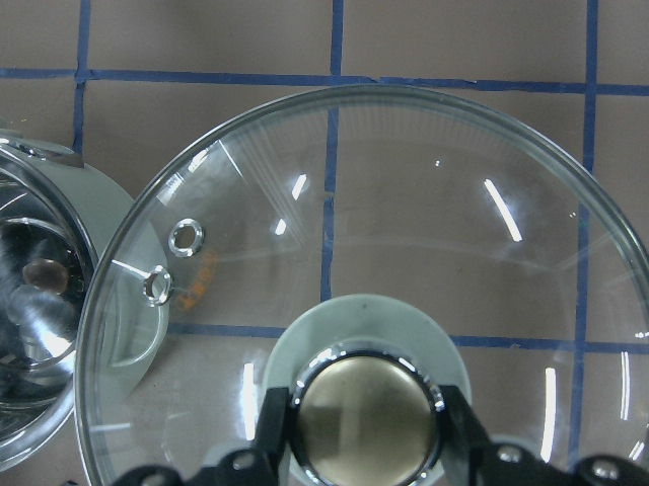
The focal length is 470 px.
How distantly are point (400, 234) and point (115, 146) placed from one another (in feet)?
0.914

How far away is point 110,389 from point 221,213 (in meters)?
0.096

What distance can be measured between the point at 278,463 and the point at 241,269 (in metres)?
0.323

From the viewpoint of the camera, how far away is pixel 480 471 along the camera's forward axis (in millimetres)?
108

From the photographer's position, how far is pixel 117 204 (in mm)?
372

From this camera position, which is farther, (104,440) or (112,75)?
(112,75)

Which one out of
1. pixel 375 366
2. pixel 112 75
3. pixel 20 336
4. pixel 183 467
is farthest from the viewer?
pixel 112 75

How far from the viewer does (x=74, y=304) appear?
0.406 m

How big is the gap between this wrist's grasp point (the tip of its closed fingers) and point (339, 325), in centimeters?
3.0

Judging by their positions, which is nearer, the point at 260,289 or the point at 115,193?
the point at 115,193

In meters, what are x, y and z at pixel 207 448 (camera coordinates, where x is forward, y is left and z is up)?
(0.382, 0.097, -0.167)

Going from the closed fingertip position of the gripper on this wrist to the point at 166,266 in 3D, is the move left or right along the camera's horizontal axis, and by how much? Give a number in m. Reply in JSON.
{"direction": "left", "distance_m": 0.089}

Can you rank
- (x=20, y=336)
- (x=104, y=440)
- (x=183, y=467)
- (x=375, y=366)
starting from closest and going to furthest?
(x=375, y=366) < (x=104, y=440) < (x=183, y=467) < (x=20, y=336)

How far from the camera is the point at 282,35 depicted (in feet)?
1.434

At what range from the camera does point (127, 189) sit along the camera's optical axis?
1.456ft

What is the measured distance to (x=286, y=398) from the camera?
146 mm

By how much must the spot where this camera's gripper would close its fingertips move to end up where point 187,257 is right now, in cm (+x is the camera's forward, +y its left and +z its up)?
(7.5, 8.1, 5.0)

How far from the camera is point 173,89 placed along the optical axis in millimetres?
441

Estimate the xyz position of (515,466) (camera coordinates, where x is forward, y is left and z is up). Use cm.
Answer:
(10.6, -4.3, -5.0)

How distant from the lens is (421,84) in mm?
434

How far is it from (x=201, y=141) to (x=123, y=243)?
0.185 feet

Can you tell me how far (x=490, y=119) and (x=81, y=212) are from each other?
0.868 feet

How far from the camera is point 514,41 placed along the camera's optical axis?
1.407 ft

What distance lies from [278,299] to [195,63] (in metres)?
0.234

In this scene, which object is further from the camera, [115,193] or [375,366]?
[115,193]

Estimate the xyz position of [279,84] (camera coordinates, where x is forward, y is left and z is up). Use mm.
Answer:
(438, 44, 147)

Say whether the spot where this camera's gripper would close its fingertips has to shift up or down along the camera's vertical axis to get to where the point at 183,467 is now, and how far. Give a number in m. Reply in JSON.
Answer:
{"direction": "down", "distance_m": 0.114}
